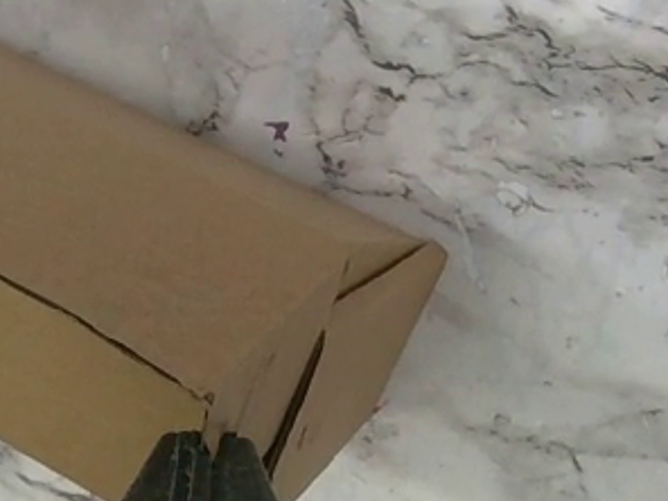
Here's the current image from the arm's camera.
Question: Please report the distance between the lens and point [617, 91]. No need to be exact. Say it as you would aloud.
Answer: nine inches

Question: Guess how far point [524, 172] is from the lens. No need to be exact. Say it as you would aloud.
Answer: nine inches

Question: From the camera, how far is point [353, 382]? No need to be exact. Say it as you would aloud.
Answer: eight inches

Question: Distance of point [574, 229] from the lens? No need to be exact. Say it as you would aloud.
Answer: nine inches

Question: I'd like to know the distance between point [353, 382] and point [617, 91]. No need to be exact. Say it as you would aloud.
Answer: four inches

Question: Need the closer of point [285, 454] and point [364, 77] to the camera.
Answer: point [285, 454]

